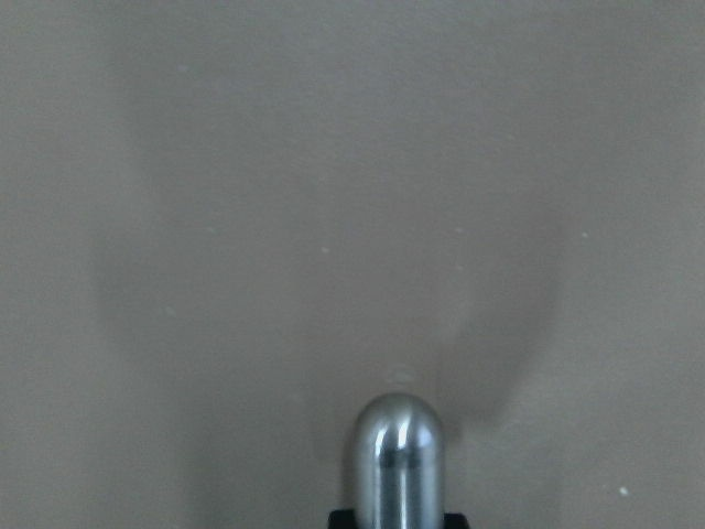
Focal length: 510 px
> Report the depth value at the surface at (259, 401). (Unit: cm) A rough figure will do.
17
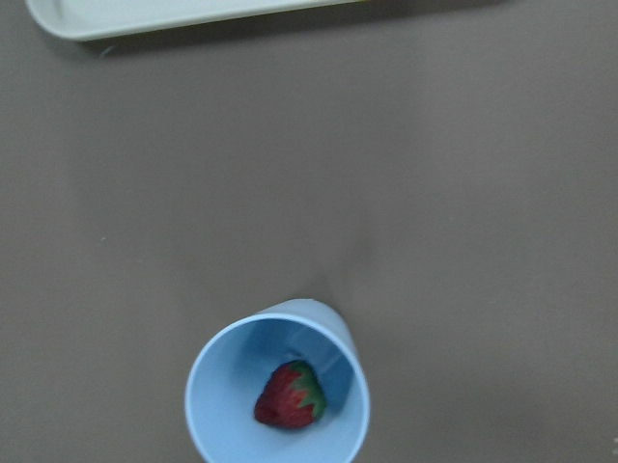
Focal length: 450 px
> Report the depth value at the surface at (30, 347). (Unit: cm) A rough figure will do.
30
